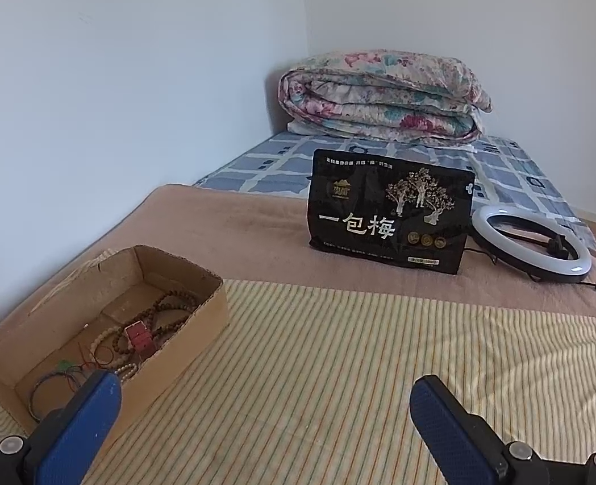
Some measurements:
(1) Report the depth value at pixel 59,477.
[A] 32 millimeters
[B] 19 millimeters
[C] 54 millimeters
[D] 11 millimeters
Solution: [C]
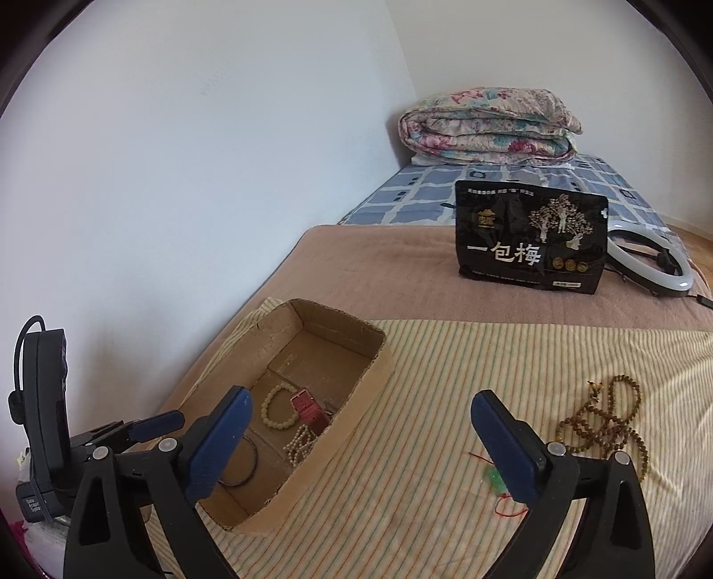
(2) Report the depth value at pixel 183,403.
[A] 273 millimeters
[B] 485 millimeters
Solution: [A]
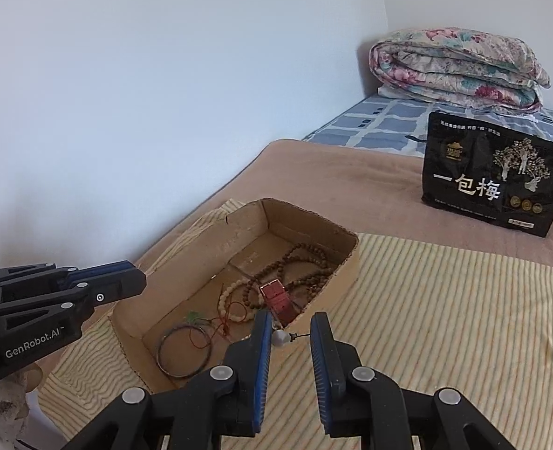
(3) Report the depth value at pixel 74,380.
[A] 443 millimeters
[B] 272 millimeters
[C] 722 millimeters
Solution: [B]
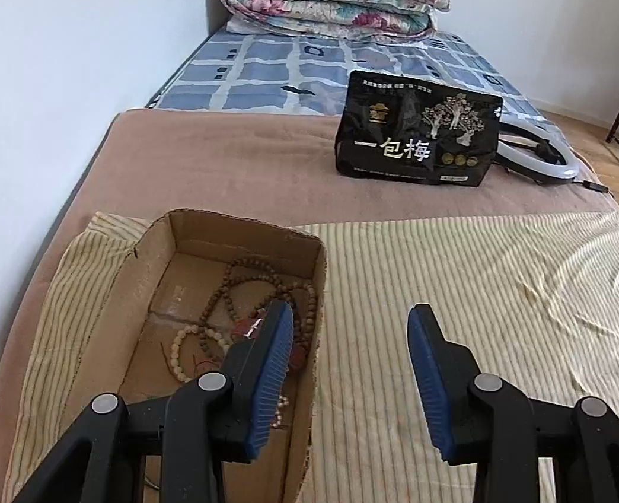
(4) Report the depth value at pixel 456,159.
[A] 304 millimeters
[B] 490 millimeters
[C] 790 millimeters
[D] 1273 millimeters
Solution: [B]
